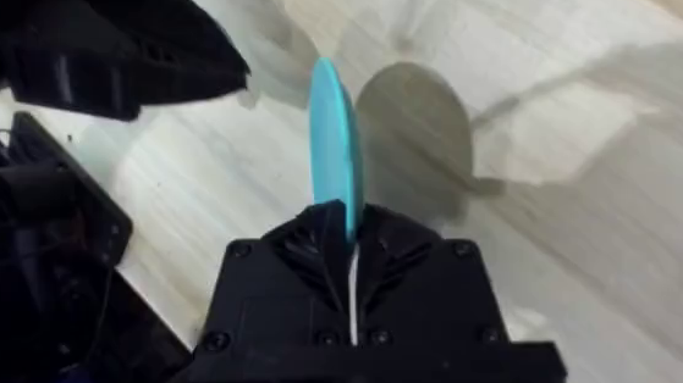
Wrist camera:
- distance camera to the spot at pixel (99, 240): 18.6 inches
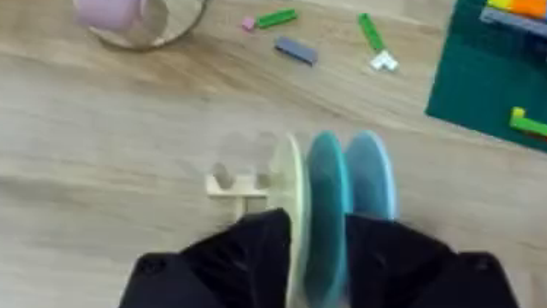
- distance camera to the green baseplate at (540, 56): 16.7 inches
